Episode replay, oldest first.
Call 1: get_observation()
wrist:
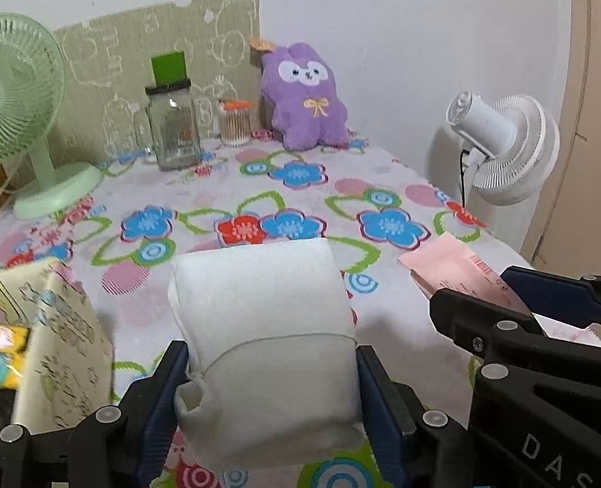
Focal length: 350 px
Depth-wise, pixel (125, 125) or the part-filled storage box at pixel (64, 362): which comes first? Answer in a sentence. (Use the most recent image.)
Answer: Out of pixel (125, 125) and the part-filled storage box at pixel (64, 362), closest to the camera is the part-filled storage box at pixel (64, 362).
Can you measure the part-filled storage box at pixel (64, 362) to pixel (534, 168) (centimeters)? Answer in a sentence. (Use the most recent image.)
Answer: The 3D distance between the part-filled storage box at pixel (64, 362) and pixel (534, 168) comes to 80.5 cm.
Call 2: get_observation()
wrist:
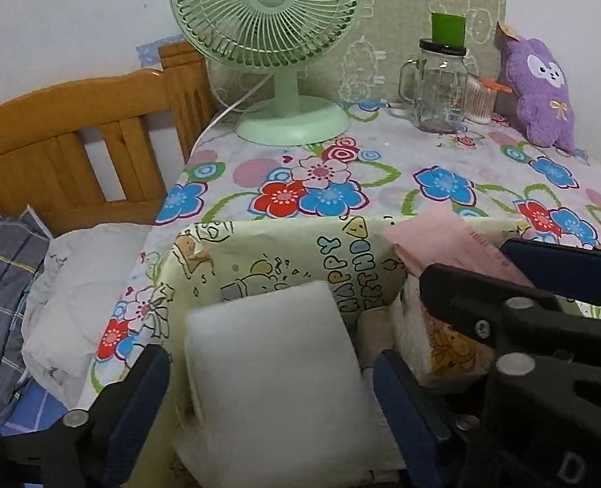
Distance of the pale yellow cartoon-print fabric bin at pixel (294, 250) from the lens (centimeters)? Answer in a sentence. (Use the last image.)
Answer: The z-distance from the camera to the pale yellow cartoon-print fabric bin at pixel (294, 250) is 17.4 cm.
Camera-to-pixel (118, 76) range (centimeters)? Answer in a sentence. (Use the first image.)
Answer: The estimated depth of pixel (118, 76) from the camera is 51.2 cm.
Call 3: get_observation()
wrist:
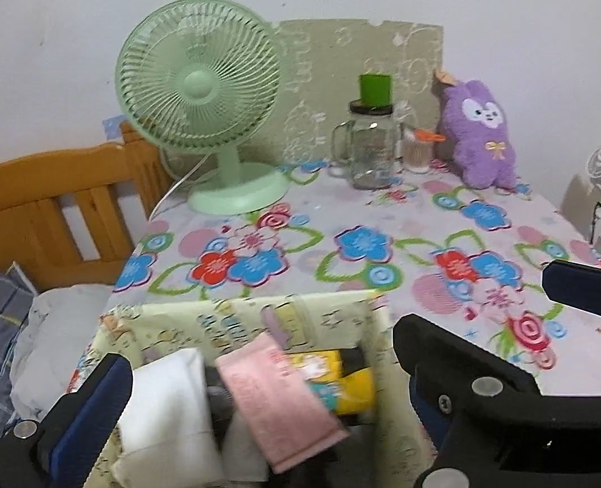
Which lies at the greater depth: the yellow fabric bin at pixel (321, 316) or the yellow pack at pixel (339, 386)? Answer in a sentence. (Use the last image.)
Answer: Of the yellow fabric bin at pixel (321, 316) and the yellow pack at pixel (339, 386), the more remote from the camera is the yellow fabric bin.
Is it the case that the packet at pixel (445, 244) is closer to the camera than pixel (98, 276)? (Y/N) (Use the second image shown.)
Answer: Y
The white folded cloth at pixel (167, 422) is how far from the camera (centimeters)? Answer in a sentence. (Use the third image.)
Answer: The white folded cloth at pixel (167, 422) sits 16.5 cm from the camera.
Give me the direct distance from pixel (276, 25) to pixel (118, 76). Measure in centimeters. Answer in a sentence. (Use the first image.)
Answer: Going straight from pixel (276, 25) to pixel (118, 76) covers 31.1 cm.
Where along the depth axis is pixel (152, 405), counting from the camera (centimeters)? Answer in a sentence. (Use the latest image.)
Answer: Pixel (152, 405) sits 17.4 cm from the camera.
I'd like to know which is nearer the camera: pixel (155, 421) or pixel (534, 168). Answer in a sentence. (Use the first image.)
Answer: Comparing pixel (155, 421) and pixel (534, 168), the smaller distance from the camera belongs to pixel (155, 421).
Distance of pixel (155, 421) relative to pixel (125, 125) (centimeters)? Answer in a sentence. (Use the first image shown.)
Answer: The straight-line distance between pixel (125, 125) and pixel (155, 421) is 63.8 cm.
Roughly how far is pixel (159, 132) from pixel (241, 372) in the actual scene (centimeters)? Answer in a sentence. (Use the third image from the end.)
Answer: Pixel (159, 132) and pixel (241, 372) sit about 47.9 cm from each other.
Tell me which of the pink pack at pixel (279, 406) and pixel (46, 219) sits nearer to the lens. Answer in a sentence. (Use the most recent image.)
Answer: Of the pink pack at pixel (279, 406) and pixel (46, 219), the camera is closer to the pink pack at pixel (279, 406).
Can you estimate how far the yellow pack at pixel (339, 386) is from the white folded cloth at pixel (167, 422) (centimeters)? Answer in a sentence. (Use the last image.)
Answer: The white folded cloth at pixel (167, 422) and the yellow pack at pixel (339, 386) are 10.0 cm apart.
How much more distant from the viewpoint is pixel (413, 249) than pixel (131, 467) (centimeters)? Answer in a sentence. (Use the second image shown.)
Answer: Seen from the camera, pixel (413, 249) lies further off than pixel (131, 467) by about 6.0 cm.
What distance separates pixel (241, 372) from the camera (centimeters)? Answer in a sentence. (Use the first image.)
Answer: Along the camera's viewing axis, pixel (241, 372) is 9.2 cm out.
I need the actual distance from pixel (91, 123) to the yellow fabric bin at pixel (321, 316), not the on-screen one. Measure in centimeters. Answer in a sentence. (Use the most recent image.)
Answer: The yellow fabric bin at pixel (321, 316) lies at a distance from pixel (91, 123) of about 63.4 cm.
